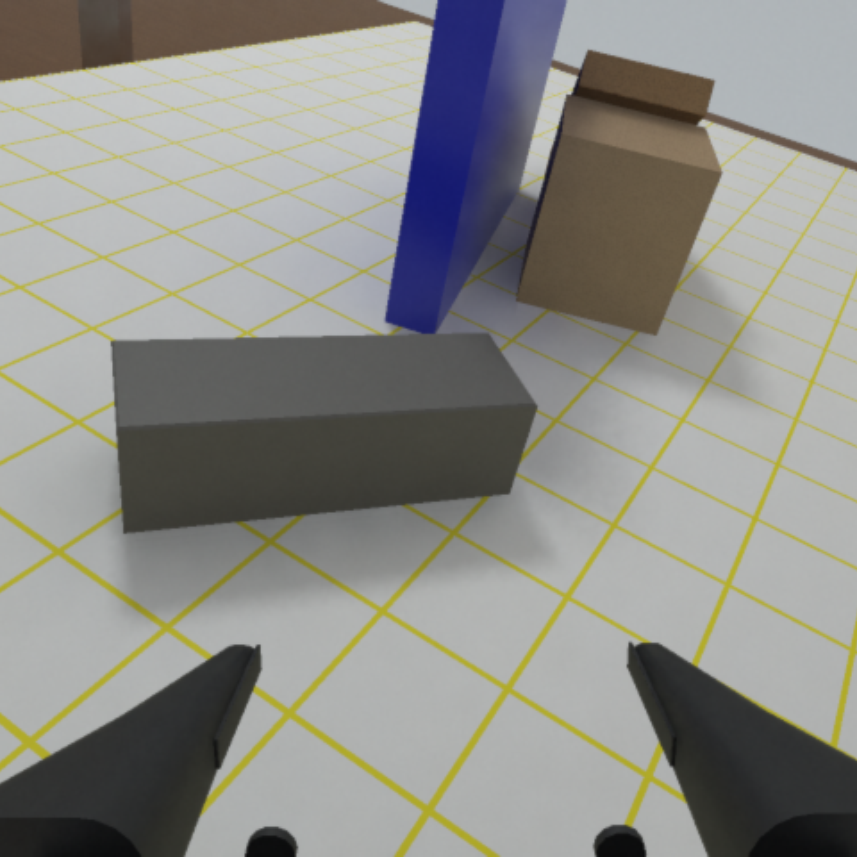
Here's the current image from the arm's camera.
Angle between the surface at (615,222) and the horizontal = 90 deg
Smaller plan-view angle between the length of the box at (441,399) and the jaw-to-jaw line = 19 deg
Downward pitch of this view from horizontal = 37 deg
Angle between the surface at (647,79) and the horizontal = 56 deg
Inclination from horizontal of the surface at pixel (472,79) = 90 deg
